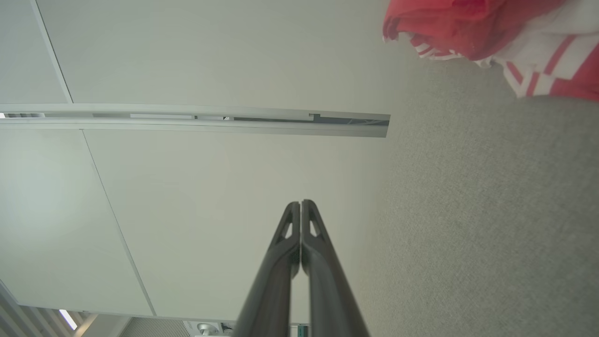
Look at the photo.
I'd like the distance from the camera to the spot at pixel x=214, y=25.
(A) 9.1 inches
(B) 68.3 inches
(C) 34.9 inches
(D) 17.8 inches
D
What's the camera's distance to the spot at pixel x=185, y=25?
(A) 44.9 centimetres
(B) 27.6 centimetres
A
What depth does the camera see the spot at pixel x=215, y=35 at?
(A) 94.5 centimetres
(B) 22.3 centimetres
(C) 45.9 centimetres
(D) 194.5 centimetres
C
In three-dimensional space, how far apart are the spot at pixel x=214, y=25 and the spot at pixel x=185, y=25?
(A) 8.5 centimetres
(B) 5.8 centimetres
B
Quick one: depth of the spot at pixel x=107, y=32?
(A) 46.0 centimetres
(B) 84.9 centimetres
A
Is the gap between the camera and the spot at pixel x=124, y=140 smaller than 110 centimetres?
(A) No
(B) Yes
B
